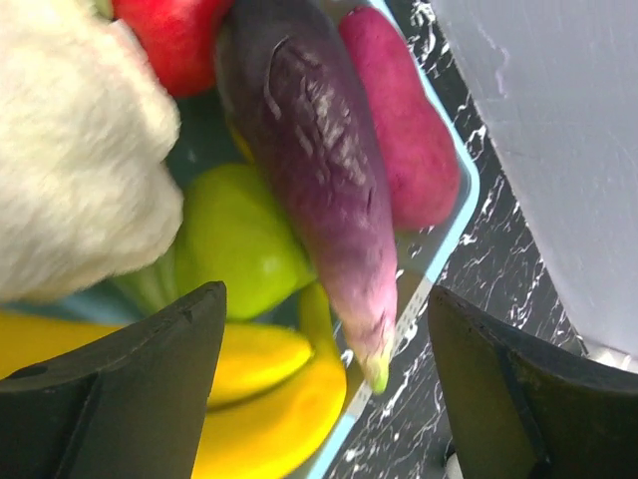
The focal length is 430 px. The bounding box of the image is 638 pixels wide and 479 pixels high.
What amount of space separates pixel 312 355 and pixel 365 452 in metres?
0.216

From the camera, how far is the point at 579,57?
269 millimetres

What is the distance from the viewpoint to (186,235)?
172 mm

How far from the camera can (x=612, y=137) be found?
30.3 cm

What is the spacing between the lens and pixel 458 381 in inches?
4.44

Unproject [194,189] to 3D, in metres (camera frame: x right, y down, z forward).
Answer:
(-0.051, -0.021, 0.179)

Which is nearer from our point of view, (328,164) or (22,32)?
(22,32)

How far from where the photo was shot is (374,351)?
0.601 feet

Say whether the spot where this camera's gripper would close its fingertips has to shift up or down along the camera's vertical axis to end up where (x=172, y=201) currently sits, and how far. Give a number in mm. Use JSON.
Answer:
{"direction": "up", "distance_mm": 32}

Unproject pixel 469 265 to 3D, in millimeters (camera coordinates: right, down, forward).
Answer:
(141, 25, 400)

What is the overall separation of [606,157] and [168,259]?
32.5 cm

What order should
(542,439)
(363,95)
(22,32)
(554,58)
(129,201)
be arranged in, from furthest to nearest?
(554,58) → (363,95) → (129,201) → (22,32) → (542,439)

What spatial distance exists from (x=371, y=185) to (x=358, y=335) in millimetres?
67

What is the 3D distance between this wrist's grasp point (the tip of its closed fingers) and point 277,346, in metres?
0.044

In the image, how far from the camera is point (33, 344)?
0.408ft

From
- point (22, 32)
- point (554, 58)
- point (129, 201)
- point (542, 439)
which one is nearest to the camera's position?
point (542, 439)

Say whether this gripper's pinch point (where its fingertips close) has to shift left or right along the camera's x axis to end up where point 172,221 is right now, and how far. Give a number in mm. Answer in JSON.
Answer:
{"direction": "left", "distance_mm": 52}

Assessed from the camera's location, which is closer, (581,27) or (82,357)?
(82,357)

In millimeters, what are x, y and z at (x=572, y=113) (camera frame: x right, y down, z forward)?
(185, -92, 306)

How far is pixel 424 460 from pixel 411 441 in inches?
1.66

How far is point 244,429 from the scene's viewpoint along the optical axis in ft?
0.527

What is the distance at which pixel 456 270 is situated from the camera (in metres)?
0.389

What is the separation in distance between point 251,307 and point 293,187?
0.060 meters

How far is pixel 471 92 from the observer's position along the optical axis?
34.8 cm

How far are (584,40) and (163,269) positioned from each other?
0.275m

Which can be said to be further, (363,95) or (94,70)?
(363,95)

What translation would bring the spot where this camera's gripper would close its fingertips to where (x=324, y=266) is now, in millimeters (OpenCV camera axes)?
(0, -9, 15)
